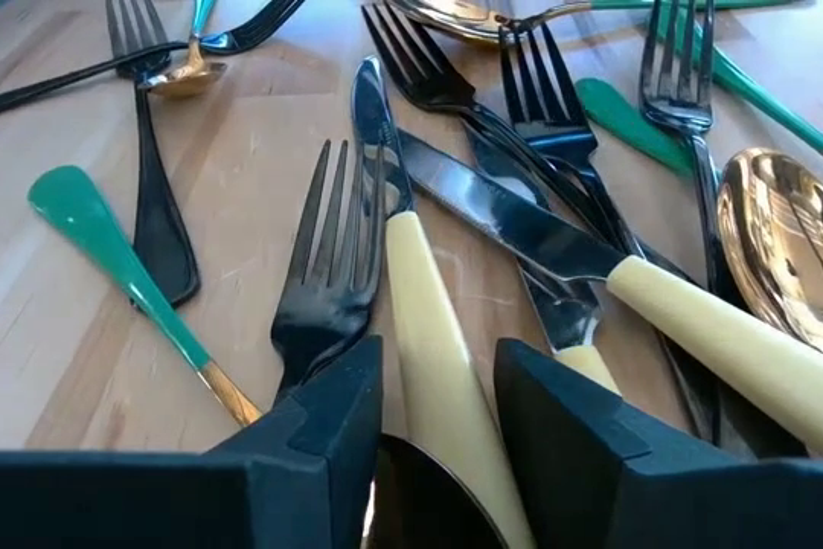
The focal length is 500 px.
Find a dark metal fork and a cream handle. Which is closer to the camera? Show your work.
Dark metal fork: at (323, 313), depth ≈ 12.4 cm
Cream handle: at (453, 427), depth ≈ 9.5 cm
Compare the depths: 9.5 < 12.4
Answer: cream handle
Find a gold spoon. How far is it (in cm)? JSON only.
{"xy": [185, 81], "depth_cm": 19.7}
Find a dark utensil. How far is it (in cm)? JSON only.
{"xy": [235, 40], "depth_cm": 22.8}
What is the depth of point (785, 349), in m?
0.094
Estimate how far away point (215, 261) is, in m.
0.143
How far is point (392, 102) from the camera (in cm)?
18.6
